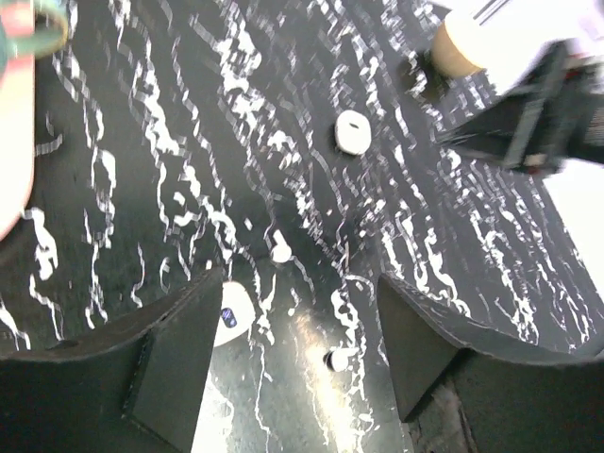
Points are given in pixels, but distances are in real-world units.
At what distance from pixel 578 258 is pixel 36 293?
82.9 centimetres

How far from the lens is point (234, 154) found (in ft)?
1.268

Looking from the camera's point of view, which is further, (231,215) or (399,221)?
(399,221)

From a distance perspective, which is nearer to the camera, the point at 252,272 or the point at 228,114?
the point at 252,272

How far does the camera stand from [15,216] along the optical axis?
0.835 ft

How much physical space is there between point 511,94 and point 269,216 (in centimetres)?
24.3

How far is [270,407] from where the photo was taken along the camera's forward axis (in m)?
0.314

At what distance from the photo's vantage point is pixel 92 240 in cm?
29.1

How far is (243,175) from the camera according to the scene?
15.07 inches

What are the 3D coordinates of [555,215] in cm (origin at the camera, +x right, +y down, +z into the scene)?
(48.3, -2.8, 69.8)

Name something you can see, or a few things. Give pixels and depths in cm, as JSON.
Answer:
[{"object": "tan bowl", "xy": [458, 48], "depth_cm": 60.0}]

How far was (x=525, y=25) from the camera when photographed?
76.4 centimetres

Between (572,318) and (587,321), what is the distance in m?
0.046

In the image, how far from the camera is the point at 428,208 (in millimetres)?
515

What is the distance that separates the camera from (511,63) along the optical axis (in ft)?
2.613

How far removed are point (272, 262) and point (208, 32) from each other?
0.927ft

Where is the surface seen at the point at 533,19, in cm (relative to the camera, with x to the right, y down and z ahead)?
(47.4, -43.4, 75.0)

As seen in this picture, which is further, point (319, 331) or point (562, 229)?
point (562, 229)
